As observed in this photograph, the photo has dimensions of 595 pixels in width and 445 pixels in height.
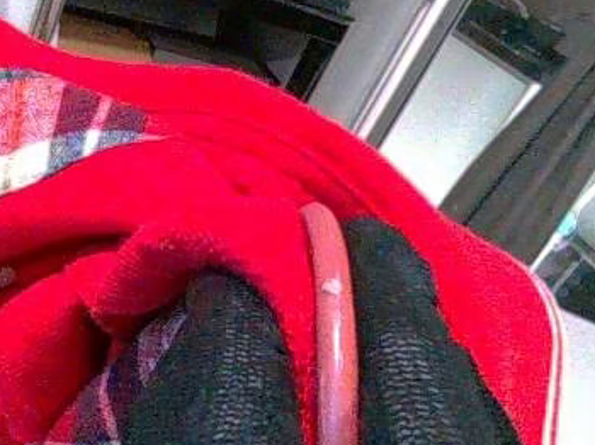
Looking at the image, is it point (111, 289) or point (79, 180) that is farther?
point (79, 180)

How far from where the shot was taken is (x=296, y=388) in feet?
0.214

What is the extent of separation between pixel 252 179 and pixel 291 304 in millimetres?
69

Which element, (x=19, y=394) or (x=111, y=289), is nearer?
(x=111, y=289)

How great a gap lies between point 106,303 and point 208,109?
60 mm

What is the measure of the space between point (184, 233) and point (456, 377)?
0.034m

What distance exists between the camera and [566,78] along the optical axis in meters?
1.398

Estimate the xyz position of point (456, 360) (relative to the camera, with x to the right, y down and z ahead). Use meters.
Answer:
(0.015, 0.013, 0.068)

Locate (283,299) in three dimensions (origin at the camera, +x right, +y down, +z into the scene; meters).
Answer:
(-0.002, 0.008, 0.070)

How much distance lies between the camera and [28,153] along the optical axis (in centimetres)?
13.9

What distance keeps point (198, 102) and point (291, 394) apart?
0.105m

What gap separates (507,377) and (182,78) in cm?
9.9

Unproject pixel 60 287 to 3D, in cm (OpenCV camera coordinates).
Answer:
(-4.8, 1.3, 13.5)

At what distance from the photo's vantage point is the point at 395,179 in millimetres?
129

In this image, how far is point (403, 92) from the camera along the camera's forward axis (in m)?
1.898

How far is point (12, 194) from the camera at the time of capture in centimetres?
13.6

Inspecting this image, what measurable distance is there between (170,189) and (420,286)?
64 mm

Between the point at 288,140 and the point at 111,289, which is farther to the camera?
the point at 288,140

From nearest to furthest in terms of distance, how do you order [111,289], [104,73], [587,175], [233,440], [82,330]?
[233,440] → [111,289] → [82,330] → [104,73] → [587,175]

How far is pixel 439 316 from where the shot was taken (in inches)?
2.92

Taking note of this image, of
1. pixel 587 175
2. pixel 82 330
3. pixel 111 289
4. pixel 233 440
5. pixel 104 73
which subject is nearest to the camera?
pixel 233 440

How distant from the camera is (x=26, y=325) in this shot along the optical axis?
0.135 meters

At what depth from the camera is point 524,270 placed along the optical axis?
5.05 inches
